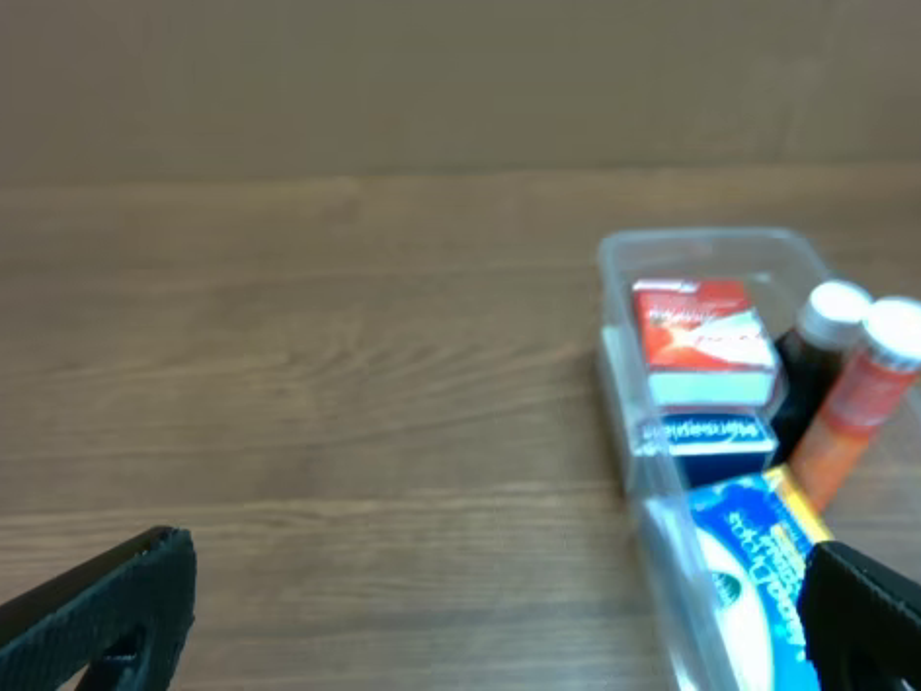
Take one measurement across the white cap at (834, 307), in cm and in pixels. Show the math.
True span: about 3.7 cm
Edges: (818, 347), (845, 282)
Apparent span = sqrt((845 - 818)^2 + (347 - 282)^2) = 70 px
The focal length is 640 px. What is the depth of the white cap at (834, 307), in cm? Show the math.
Depth = focal length * true span / apparent span = 640 * 3.7 / 70 = 33.8 cm
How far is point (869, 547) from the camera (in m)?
0.349
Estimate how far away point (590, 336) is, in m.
0.468
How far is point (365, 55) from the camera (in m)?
0.560
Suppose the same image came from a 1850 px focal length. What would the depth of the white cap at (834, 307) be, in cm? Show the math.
Depth = focal length * true span / apparent span = 1850 * 3.7 / 70 = 97.8 cm
